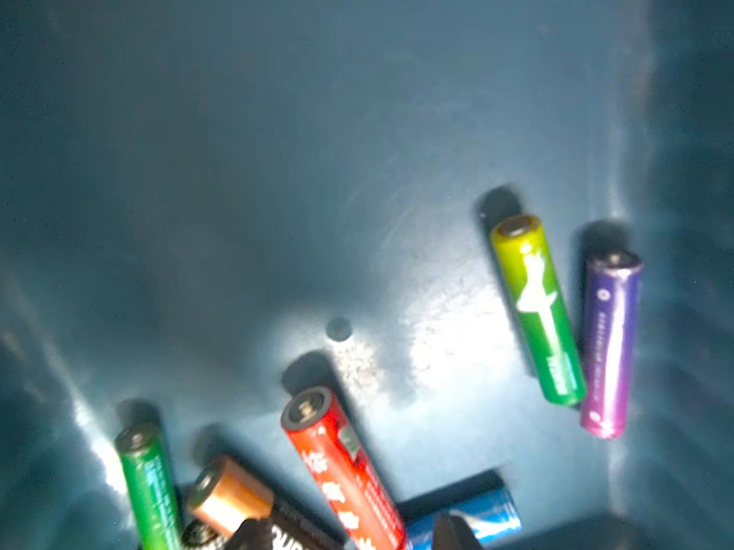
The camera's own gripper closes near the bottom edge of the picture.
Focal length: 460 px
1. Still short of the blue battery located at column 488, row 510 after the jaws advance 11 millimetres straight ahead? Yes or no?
Yes.
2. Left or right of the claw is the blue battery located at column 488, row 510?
right
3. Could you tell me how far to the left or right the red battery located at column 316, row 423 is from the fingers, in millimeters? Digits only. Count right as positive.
-9
